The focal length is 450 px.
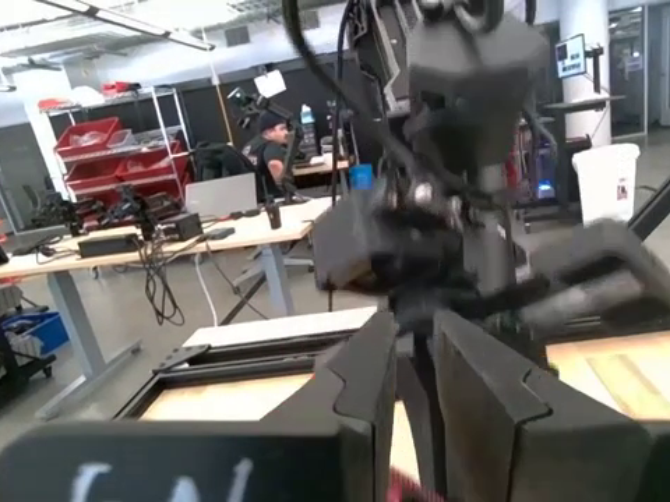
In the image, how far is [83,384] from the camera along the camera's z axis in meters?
2.49

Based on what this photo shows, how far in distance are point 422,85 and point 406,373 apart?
13.1 centimetres

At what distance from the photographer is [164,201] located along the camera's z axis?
7.159 ft

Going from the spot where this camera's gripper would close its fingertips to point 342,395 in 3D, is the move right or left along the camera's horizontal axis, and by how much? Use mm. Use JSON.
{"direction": "left", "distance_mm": 19}

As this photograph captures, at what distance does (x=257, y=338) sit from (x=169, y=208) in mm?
1684

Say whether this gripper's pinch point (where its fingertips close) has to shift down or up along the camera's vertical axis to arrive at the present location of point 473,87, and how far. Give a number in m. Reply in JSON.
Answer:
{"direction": "up", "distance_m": 0.091}

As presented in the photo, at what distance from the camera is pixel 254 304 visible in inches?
119.76

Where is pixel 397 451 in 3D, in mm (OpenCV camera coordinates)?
(59, 190, 421)

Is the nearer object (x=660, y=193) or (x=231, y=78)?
(x=660, y=193)

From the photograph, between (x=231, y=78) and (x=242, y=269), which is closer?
(x=242, y=269)

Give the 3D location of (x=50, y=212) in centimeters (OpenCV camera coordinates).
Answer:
(-158.6, -21.4, 267.0)

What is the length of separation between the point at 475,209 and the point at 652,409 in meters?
0.31

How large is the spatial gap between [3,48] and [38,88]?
0.41 metres

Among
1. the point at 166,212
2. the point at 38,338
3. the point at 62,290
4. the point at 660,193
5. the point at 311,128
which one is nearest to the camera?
the point at 660,193

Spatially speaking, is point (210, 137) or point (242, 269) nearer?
point (242, 269)

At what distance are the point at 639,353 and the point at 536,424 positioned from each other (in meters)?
0.52

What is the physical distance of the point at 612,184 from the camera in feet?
10.49

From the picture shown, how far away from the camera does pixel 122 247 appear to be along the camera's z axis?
1.93 meters

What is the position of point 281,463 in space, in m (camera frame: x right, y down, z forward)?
(-0.004, 0.017, 0.036)

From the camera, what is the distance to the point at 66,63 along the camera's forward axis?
4638mm

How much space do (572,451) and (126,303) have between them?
13.464 feet

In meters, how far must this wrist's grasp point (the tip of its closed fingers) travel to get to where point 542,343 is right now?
0.11

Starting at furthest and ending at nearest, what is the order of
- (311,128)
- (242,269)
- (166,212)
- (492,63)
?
(311,128), (242,269), (166,212), (492,63)

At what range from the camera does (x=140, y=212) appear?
6.630 feet

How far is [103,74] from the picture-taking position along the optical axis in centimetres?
464.6

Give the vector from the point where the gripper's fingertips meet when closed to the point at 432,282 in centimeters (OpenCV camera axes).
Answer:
(2.6, -0.5, 10.1)

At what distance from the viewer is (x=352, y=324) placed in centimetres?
66.0
